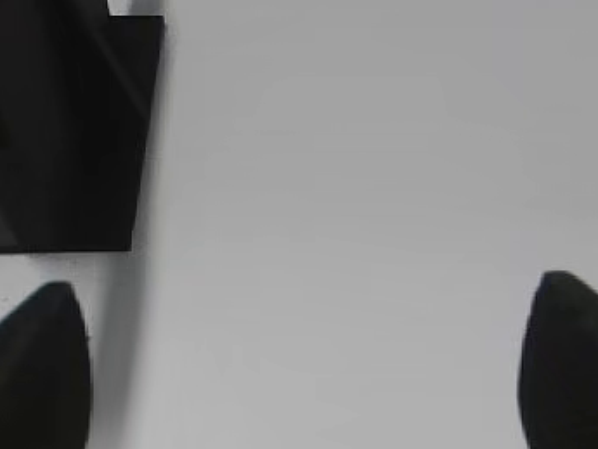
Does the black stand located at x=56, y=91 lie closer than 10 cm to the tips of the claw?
nope
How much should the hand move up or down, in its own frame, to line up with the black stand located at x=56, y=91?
4.9 cm down
